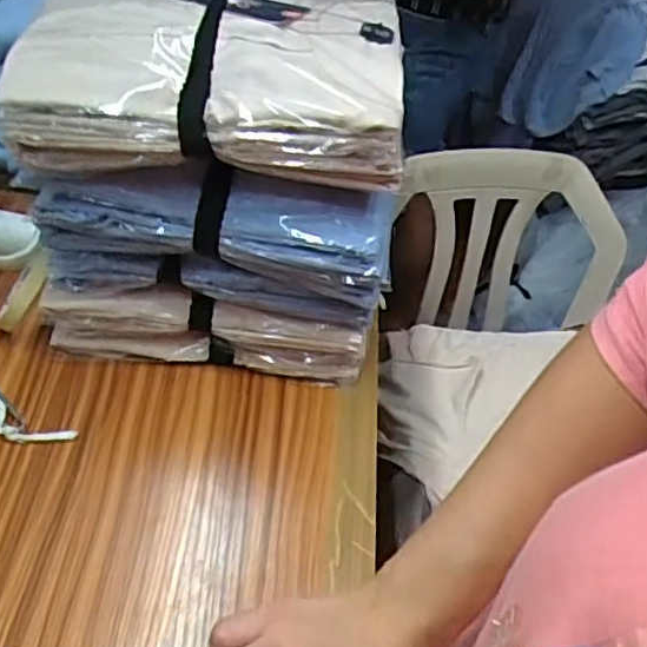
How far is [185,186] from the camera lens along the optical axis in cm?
48.8

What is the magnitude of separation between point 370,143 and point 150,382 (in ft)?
0.91

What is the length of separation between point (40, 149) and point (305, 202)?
0.17 m

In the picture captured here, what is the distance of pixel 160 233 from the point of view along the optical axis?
0.50 metres

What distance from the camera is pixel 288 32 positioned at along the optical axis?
47.4 centimetres

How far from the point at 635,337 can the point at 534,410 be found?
0.07 m

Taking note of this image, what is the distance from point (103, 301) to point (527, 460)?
0.34 metres

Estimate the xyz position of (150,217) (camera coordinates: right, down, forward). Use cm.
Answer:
(-12.1, -7.4, 49.7)

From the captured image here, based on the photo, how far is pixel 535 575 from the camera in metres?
0.24

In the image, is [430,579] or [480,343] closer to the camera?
[430,579]

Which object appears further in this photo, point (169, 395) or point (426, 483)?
point (426, 483)

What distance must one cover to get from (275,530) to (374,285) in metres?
0.19

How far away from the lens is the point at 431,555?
381mm

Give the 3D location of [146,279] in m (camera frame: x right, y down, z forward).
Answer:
(-0.137, -0.034, 0.551)

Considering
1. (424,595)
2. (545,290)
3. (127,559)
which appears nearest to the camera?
(424,595)

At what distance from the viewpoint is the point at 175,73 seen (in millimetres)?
451

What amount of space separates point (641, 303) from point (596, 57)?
129.2cm

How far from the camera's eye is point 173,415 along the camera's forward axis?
570 millimetres

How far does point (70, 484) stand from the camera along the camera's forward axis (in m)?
0.52

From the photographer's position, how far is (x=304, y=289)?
0.53 meters

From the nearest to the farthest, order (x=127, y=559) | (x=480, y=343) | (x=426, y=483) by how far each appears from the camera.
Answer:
(x=127, y=559)
(x=426, y=483)
(x=480, y=343)

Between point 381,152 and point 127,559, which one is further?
point 127,559

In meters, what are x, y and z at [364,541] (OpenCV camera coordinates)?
(0.030, 0.157, 0.520)
